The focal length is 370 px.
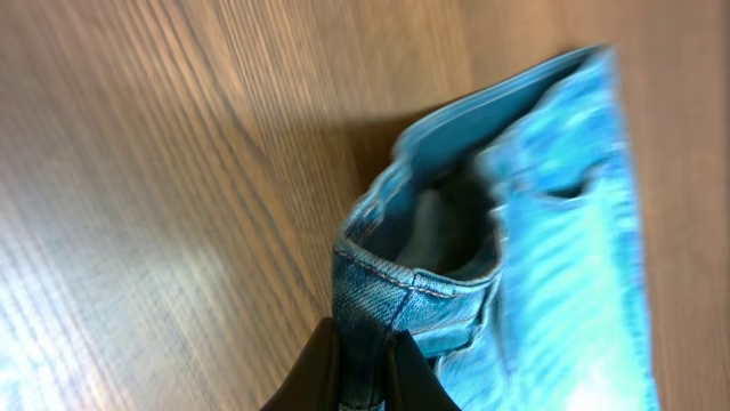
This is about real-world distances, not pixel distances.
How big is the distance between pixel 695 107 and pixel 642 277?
202 millimetres

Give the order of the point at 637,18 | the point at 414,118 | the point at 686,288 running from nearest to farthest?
the point at 414,118, the point at 637,18, the point at 686,288

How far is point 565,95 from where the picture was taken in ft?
1.044

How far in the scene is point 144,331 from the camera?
205 millimetres

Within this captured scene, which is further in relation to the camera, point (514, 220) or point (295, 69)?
point (514, 220)

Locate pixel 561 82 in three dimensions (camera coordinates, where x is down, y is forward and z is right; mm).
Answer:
(-106, 315, 167)

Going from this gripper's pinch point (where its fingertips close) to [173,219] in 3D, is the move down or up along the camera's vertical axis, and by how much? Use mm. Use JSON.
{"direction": "up", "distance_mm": 26}

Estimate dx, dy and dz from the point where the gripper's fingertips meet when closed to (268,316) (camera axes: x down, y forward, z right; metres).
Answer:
(0.036, 0.140, -0.061)

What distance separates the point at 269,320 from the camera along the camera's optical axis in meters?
0.235

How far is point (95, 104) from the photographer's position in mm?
183

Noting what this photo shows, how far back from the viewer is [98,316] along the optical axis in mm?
195

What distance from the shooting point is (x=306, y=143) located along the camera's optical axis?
0.756 feet

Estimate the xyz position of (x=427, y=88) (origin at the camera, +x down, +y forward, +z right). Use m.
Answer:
(-0.083, 0.263, 0.043)

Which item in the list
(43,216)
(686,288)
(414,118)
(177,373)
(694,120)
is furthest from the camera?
(686,288)

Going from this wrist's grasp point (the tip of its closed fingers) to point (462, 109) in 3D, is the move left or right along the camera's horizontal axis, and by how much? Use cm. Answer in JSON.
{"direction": "right", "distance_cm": 7.3}

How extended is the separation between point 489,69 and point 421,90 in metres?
0.065

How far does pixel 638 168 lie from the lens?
0.384m

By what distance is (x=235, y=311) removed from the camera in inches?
8.87

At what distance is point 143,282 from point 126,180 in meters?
0.056

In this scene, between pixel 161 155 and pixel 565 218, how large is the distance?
0.326 meters

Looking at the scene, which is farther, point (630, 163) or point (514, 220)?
point (630, 163)

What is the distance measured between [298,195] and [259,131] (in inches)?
1.76

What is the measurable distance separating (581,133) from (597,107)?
0.030 meters

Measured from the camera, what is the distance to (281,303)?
0.777ft

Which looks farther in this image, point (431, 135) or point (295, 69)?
point (431, 135)

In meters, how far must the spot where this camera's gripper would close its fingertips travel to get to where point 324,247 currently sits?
0.152

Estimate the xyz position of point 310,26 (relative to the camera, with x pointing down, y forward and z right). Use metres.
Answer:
(-0.108, 0.222, -0.033)
